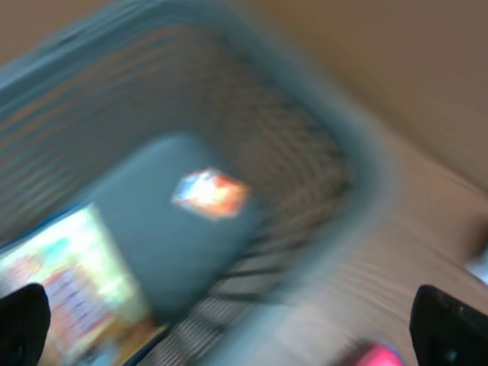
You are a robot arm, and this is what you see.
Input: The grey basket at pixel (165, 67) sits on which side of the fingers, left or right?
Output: left
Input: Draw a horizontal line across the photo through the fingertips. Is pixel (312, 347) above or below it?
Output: below
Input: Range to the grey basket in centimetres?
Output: 40.5 centimeters
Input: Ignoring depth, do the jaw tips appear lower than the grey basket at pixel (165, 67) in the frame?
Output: yes
